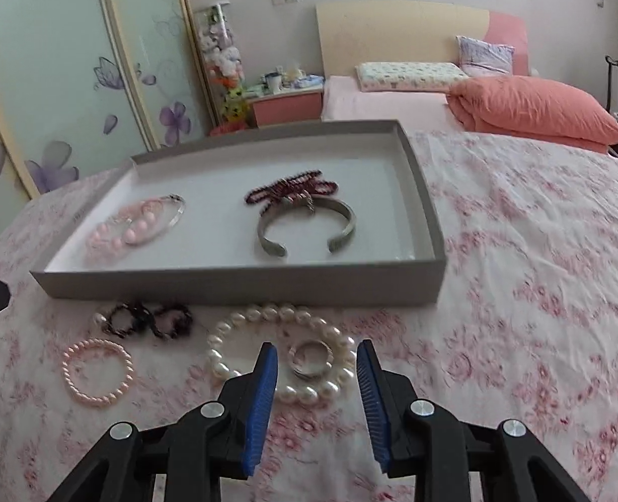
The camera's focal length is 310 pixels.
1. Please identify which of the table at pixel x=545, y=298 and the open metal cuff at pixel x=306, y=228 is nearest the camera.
The table is nearer the lens.
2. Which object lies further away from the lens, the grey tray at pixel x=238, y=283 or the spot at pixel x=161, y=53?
The spot at pixel x=161, y=53 is further away.
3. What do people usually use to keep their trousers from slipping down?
A belt
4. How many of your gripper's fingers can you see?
Two fingers
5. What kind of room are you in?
A bedroom
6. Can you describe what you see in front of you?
A shallow grey-rimmed box holding some bracelets sits on a floral cloth, with more jewellery in front of it and a pink bed in the background.
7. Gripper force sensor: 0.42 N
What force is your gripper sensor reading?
The gripper force sensor reads 0.42 N.
